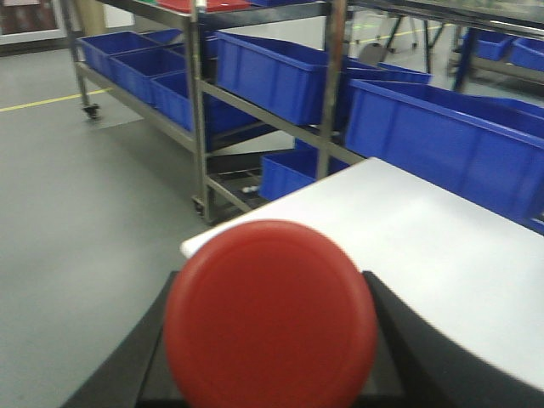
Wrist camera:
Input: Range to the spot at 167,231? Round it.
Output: around 73 in
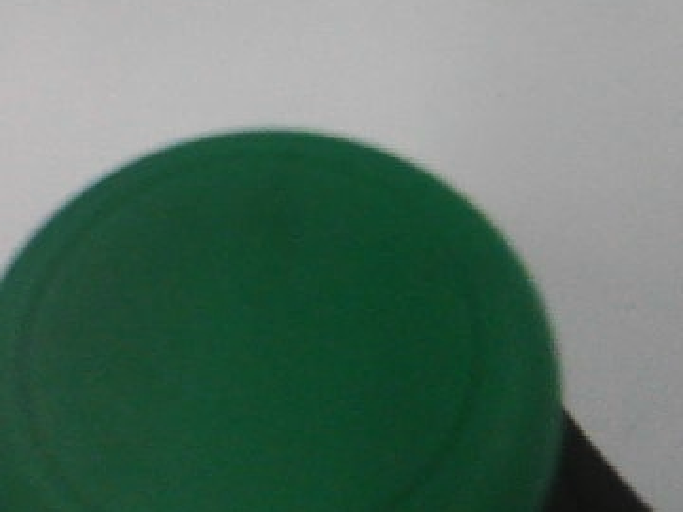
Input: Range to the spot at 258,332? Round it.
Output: around 3 in
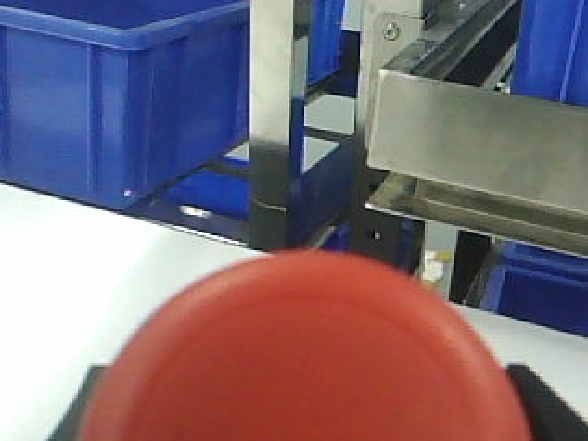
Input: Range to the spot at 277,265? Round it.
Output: around 3 in
